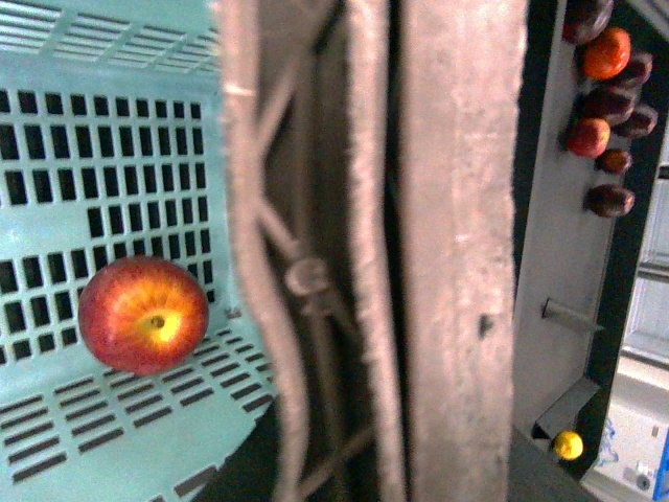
Is the basket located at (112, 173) located on the left relative to the gripper in this image?
yes
Do I correct left or right to get aligned with the apple located at (142, 305)?
left
How deep is the apple located at (142, 305) relative to the fingertips, in the gripper's pointing direction? A rough figure will do.
14 cm
How far must I push the gripper forward so the fingertips line up with the basket? A rough figure will do.
20 cm
